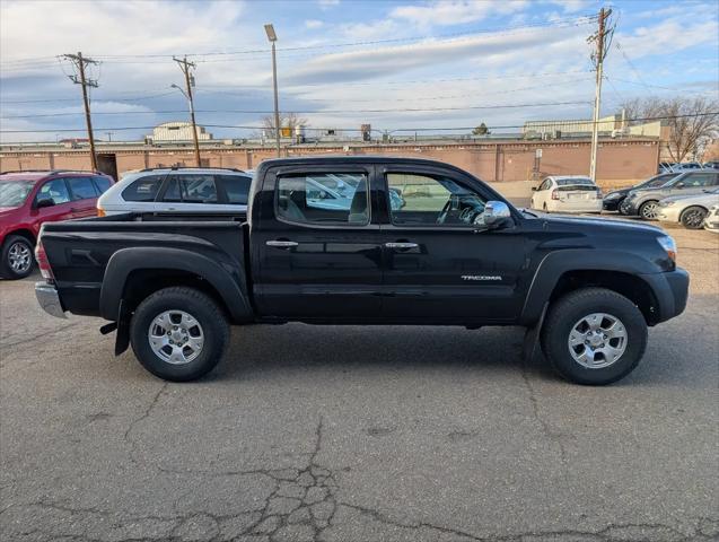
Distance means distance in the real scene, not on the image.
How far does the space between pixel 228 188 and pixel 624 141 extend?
5611 centimetres

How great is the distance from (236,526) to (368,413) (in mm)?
1452

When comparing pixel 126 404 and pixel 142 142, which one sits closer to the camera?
pixel 126 404

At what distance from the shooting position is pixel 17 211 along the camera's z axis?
30.8 ft

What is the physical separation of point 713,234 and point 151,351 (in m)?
15.1

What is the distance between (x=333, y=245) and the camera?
4.42 meters

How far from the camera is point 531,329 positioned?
4.68m

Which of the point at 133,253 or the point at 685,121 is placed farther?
the point at 685,121

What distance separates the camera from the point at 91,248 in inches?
178

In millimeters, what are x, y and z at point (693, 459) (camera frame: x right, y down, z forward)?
(2071, 1165, 3367)

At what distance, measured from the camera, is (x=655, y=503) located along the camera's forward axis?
115 inches

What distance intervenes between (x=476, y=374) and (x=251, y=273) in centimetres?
214

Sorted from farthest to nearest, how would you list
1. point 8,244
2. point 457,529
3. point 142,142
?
point 142,142 > point 8,244 > point 457,529

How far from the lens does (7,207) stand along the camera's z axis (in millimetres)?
9523

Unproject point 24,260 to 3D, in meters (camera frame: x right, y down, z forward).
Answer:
(-5.88, -0.19, 9.52)

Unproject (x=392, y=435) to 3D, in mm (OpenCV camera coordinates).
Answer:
(222, 1115, 3688)

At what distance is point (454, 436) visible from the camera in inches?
144

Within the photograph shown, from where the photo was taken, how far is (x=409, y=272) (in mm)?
4422

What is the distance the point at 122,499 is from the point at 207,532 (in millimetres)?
613

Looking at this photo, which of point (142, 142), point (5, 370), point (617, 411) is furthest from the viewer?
point (142, 142)

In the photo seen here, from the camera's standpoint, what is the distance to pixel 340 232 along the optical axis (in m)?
4.43

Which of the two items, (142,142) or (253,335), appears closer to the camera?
(253,335)

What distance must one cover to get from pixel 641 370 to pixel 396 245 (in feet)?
8.33
